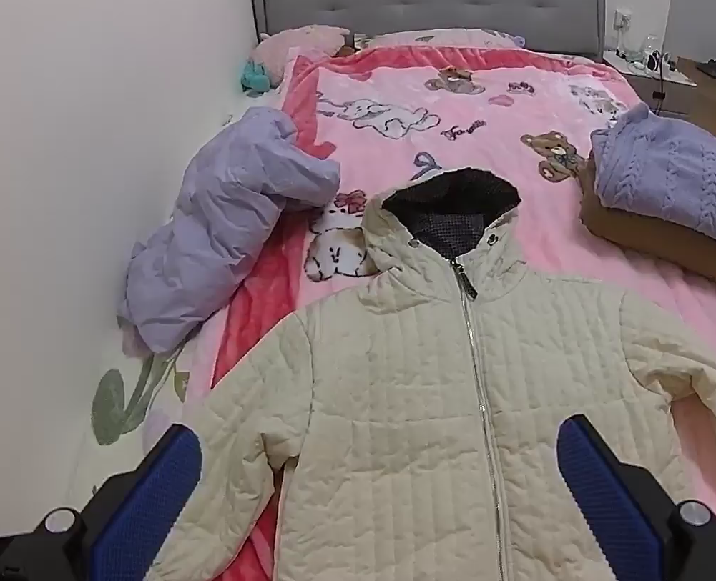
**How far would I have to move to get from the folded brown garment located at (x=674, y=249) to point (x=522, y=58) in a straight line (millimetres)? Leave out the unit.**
1073

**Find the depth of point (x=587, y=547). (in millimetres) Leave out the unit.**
398

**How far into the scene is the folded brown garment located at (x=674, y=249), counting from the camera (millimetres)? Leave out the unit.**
649

